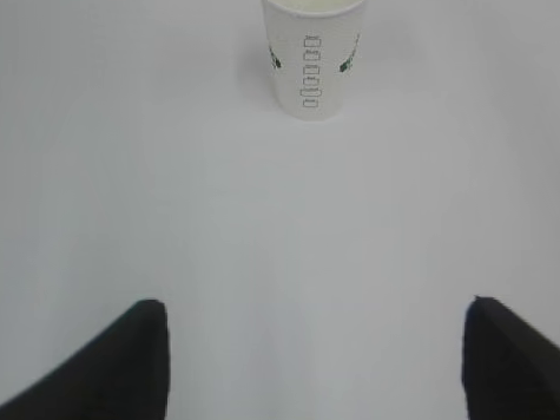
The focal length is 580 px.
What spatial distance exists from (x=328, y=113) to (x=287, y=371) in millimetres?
221

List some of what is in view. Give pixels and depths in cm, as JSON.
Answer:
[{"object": "paper cup", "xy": [314, 31], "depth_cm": 39.8}]

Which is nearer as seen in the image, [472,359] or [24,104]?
[472,359]

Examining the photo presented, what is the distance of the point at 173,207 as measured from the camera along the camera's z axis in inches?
17.09

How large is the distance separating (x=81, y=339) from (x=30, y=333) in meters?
0.03

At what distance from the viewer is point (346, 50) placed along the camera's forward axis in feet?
1.40

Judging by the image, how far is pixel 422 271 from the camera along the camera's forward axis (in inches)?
15.56

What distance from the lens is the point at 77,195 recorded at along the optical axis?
17.34 inches

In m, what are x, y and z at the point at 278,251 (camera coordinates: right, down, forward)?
(-0.001, 0.029, 0.408)

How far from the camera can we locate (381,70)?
52.1 centimetres

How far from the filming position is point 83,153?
46.5 centimetres

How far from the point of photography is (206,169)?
0.46 meters

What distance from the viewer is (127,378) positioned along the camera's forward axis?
9.2cm

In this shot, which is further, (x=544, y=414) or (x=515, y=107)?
(x=515, y=107)

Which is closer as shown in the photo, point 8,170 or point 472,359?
point 472,359

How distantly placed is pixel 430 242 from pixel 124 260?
0.703ft

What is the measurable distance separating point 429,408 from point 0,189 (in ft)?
1.11

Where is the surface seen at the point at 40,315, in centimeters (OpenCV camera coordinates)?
(-15.2, 6.7, 38.3)
